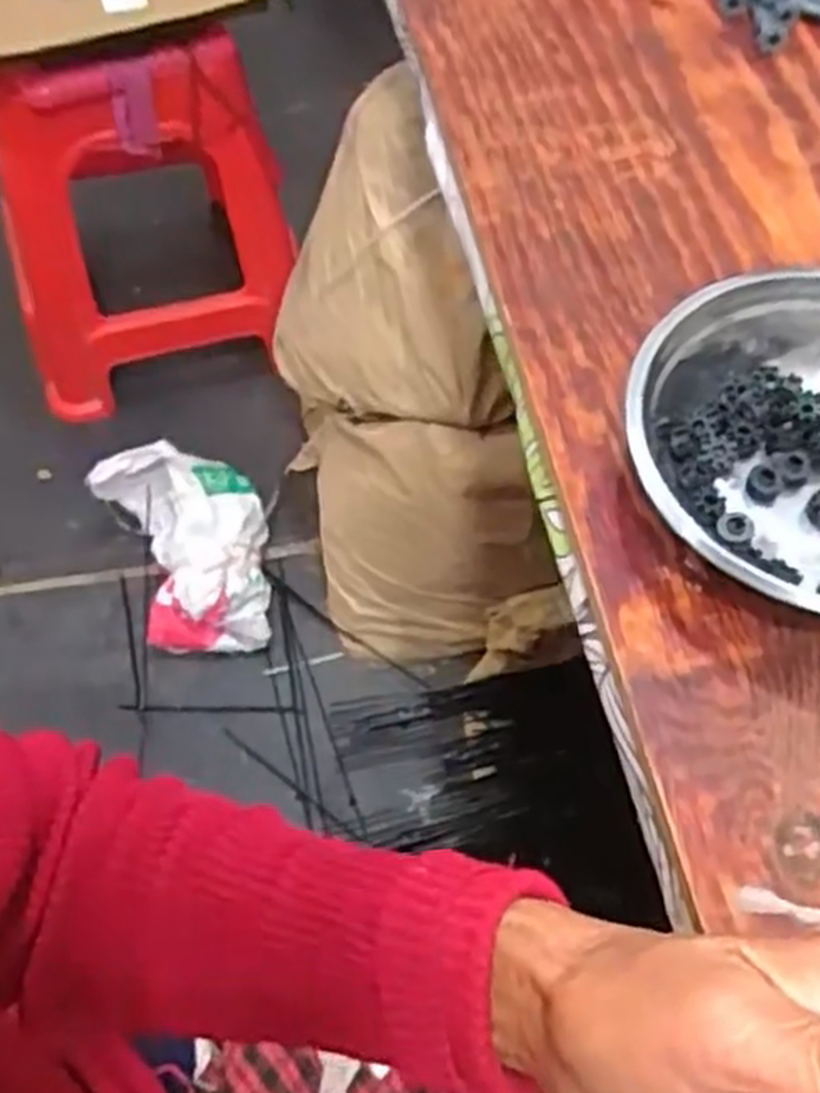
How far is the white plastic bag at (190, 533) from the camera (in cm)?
129.6
